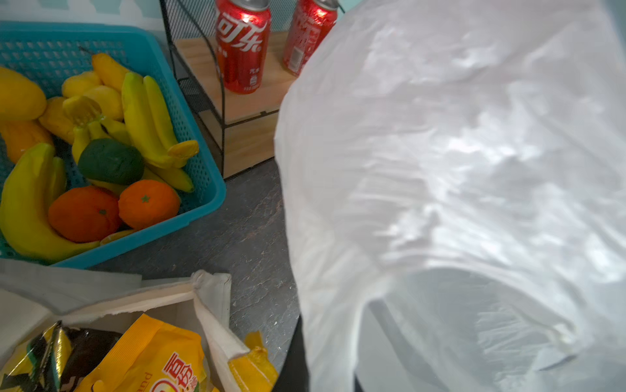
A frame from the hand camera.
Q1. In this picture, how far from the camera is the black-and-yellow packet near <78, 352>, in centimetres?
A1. 20.7 cm.

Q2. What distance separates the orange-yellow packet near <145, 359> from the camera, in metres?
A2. 0.213 m.

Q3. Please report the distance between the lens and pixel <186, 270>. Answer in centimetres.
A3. 35.8 cm.

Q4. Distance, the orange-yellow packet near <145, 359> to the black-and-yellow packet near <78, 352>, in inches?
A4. 2.4 in.

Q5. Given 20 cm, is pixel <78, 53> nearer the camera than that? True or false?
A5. False.

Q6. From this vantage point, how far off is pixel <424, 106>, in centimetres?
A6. 5.7 cm.

